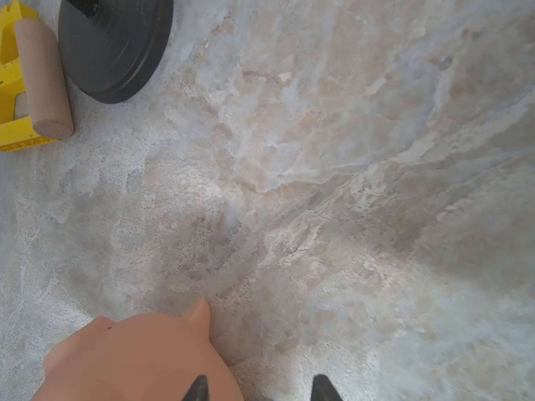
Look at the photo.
1. Please say whether the wooden cylinder lies to the right of the robot's hand. Answer yes or no.
no
2. Moving forward 10 cm along where it's aimed, does the hand stay short of the wooden cylinder? Answer yes or no.
yes
3. Determine the vertical component, in the gripper camera image, of the wooden cylinder's offset from the gripper's pointing line. Answer in cm. Number only. Use signs: + is down.
-9.6
